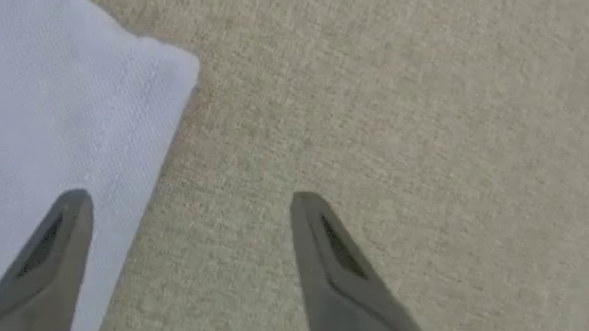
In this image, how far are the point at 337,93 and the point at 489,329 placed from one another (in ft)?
0.354

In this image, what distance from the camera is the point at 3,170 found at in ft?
0.386

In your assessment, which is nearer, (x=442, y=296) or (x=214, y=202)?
(x=214, y=202)

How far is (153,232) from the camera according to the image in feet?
0.456

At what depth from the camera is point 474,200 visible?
20.5 centimetres

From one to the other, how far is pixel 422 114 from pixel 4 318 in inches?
6.01

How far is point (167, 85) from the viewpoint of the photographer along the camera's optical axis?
0.140m

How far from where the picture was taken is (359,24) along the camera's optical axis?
0.177 m

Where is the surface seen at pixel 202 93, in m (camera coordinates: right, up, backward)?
(-0.026, 0.020, -0.146)

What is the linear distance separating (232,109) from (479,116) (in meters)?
0.101

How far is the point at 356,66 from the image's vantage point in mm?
176

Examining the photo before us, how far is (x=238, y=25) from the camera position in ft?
0.501

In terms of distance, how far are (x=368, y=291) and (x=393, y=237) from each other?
103 mm

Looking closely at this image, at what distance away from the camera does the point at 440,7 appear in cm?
19.8

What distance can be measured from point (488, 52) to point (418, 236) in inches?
3.00

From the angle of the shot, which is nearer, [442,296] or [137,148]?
[137,148]

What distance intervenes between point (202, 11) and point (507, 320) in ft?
0.534

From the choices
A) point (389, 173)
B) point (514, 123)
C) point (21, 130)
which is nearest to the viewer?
point (21, 130)

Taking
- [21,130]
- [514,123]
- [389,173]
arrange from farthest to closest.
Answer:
[514,123], [389,173], [21,130]

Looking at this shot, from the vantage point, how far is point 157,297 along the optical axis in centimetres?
14.0

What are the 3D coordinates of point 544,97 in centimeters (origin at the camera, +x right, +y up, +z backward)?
(9.8, 2.7, -22.8)

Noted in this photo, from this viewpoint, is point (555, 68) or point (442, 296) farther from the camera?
point (555, 68)

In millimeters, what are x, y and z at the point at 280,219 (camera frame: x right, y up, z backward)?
(-5, -16, -160)
